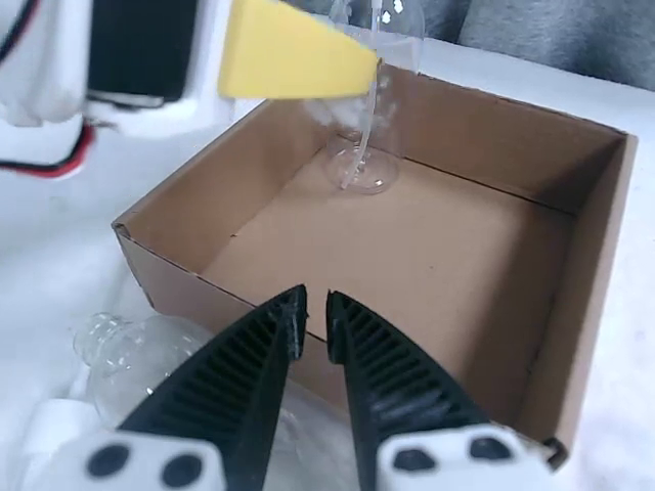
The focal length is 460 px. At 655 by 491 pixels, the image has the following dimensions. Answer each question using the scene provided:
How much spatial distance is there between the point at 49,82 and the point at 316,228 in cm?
17.7

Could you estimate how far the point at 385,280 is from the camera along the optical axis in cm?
23.4

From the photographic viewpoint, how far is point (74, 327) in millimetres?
196

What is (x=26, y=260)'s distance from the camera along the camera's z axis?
22.0 centimetres

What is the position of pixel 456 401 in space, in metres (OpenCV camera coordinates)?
(0.024, 0.030, 0.090)

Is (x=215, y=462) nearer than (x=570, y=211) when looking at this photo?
Yes

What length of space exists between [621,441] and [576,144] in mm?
142

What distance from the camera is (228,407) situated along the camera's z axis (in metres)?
0.090

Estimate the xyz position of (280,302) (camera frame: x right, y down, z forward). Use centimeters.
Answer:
(-1.5, 1.6, 12.9)

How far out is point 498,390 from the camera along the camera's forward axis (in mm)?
195

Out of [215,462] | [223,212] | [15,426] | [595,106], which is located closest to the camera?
[215,462]

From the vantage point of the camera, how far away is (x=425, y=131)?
27.8 cm

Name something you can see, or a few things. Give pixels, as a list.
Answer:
- open brown cardboard box (573, 306)

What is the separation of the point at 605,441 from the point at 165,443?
0.168 meters

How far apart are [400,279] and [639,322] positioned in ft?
0.369

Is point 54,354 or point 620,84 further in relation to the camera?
point 620,84

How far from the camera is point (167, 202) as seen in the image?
197mm

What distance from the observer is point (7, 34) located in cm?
8.5
